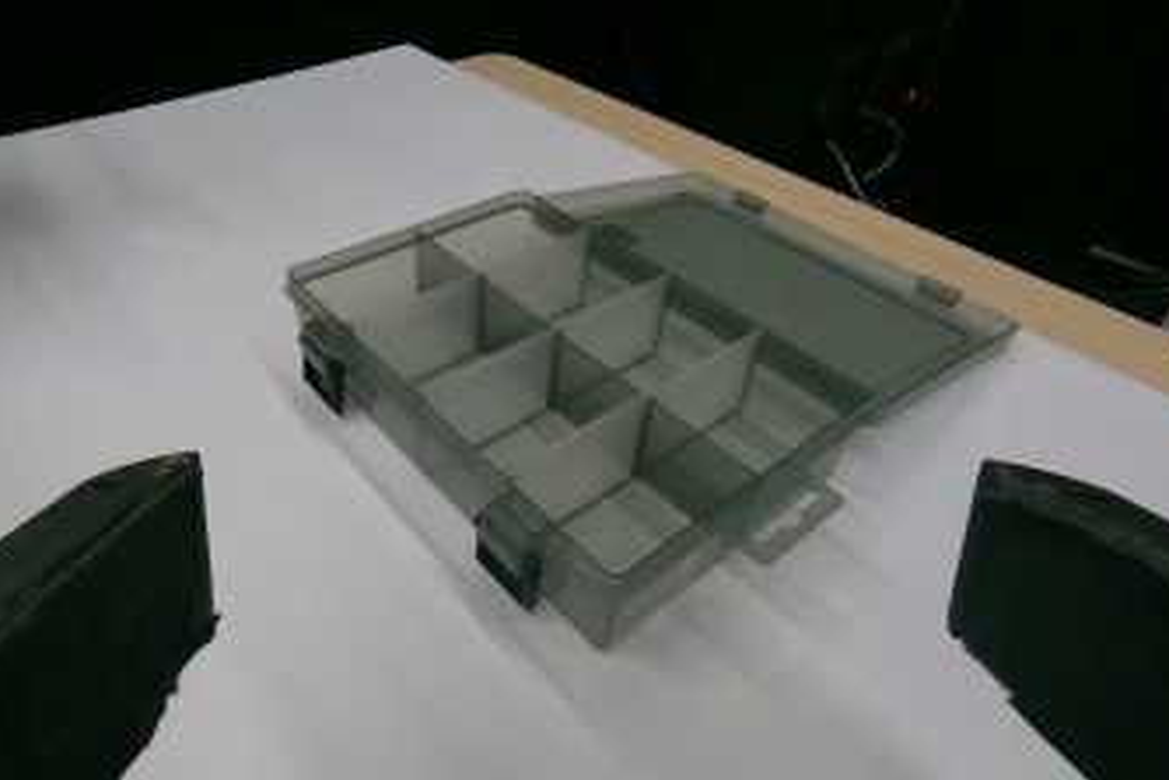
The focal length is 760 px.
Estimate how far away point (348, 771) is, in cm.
20.8
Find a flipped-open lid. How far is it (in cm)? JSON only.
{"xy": [894, 327], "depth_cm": 34.9}
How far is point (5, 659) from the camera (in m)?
0.057
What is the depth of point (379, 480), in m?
0.285
